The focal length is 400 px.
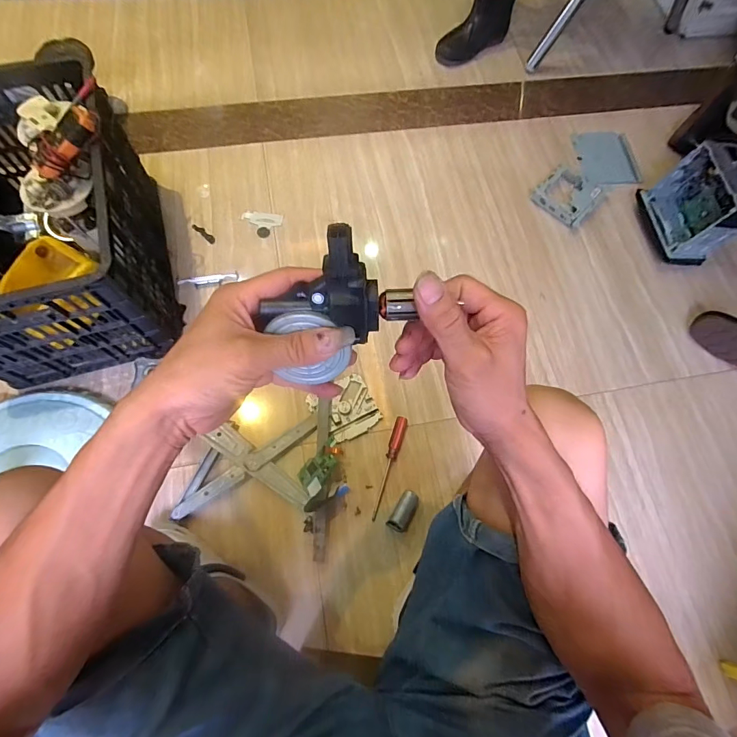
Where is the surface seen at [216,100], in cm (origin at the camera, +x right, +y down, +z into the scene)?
(-39.8, -70.0, 103.8)

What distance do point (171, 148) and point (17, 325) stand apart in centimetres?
63.1

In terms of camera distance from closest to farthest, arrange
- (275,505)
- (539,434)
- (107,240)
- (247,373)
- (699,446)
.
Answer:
1. (247,373)
2. (539,434)
3. (107,240)
4. (275,505)
5. (699,446)

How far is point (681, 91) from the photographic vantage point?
1140 mm

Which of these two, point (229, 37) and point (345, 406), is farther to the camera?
point (229, 37)

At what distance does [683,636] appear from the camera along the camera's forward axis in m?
0.67

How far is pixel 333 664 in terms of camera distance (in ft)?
2.13

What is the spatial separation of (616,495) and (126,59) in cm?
160.4

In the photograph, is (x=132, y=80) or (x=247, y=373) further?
(x=132, y=80)

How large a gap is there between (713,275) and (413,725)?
41.90 inches

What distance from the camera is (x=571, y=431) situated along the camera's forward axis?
364mm

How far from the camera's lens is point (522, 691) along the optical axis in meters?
0.33

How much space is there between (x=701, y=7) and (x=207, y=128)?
1369 millimetres

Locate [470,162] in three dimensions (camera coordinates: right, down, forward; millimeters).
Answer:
(259, -522, 1006)

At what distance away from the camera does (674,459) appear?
0.78 m

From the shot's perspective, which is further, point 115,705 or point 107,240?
point 107,240

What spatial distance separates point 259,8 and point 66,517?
4.849ft

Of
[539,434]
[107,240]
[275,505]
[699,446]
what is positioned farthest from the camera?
[699,446]

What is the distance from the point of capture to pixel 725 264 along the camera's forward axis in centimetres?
90.2

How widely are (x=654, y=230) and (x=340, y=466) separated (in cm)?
88.2

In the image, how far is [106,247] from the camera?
1.852ft

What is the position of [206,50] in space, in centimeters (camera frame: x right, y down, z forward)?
(-45.2, -88.9, 111.0)

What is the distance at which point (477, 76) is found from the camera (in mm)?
1093
